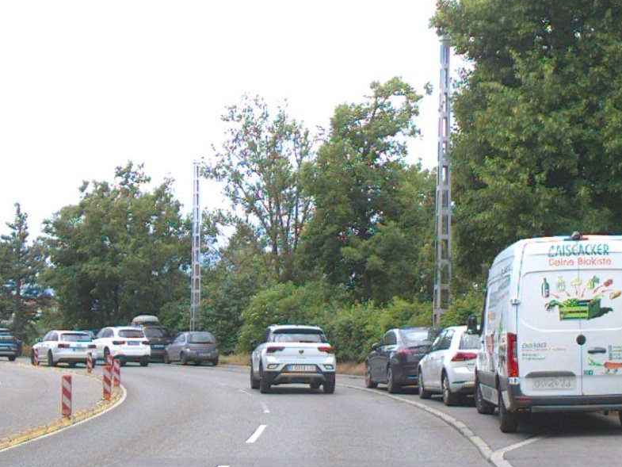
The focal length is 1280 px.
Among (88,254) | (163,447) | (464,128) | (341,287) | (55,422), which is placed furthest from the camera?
(88,254)

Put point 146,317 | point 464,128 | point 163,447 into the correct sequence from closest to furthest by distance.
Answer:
point 163,447 < point 464,128 < point 146,317

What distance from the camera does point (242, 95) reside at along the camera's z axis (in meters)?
66.6

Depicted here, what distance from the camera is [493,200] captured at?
1348 inches

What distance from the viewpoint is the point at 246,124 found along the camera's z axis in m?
66.5

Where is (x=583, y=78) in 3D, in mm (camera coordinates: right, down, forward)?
(7195, -3863, 34212)

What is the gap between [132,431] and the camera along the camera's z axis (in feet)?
61.8

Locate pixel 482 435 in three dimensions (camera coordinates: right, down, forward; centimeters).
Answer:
(240, 271, 1787)

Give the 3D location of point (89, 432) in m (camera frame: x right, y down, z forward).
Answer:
(-3.28, 2.79, 18.70)

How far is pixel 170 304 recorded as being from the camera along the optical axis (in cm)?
6241

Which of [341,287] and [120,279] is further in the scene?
[120,279]

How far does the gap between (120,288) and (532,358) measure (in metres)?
56.4

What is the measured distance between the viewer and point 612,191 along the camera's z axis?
33453 mm

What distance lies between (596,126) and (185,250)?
36.5 meters

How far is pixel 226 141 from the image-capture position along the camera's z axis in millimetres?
69244

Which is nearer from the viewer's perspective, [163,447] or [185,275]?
[163,447]

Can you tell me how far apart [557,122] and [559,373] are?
1730 cm

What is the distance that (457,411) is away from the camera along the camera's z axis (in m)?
22.6

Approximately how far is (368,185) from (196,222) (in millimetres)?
12993

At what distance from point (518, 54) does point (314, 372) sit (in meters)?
11.1

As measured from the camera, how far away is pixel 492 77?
117 feet

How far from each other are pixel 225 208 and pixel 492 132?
3910cm

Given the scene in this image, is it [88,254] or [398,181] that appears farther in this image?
[88,254]
